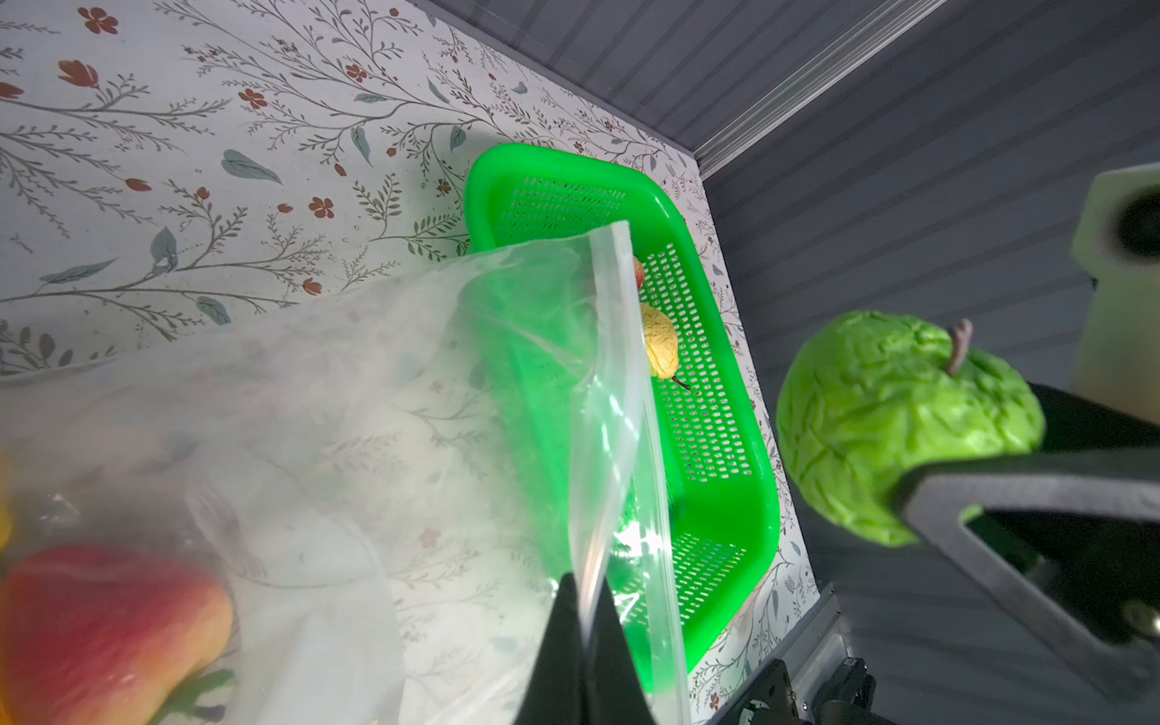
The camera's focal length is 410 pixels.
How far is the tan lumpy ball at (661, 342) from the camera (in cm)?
40.4
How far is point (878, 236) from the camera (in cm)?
59.5
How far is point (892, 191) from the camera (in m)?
0.584
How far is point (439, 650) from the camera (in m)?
0.270
